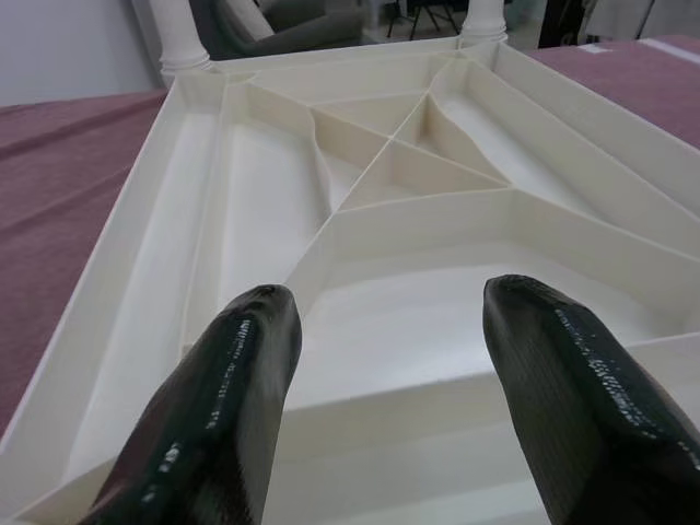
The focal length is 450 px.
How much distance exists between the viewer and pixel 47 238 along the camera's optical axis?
245mm

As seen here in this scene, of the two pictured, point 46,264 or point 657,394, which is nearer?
point 657,394

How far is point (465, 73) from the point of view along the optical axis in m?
0.357

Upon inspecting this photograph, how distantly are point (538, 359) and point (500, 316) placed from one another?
19mm

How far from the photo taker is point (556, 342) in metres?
0.068

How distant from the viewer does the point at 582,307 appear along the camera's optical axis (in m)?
0.073

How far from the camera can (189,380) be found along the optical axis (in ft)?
0.207

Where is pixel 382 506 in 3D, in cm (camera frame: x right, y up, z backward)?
(0.8, -6.6, -11.9)

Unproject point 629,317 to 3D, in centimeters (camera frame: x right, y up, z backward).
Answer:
(10.2, -2.1, -16.3)

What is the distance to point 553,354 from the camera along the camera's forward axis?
68mm

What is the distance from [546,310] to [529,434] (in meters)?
0.022

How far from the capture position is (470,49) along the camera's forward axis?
36.0cm

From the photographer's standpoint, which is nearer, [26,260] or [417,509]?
[417,509]

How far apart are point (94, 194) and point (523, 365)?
289mm

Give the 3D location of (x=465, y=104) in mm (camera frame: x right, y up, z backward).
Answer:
(86, 122, -343)

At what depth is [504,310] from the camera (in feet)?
0.289

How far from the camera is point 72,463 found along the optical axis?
0.132m

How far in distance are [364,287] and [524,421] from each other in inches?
4.32

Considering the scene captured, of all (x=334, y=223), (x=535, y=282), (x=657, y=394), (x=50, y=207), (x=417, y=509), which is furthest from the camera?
(x=50, y=207)

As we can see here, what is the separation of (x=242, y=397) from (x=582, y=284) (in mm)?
162

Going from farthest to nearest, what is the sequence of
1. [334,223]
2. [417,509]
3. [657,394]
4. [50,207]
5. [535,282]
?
[50,207] > [334,223] > [417,509] > [535,282] > [657,394]

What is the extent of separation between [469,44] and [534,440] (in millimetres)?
376

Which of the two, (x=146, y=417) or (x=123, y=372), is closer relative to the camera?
(x=146, y=417)
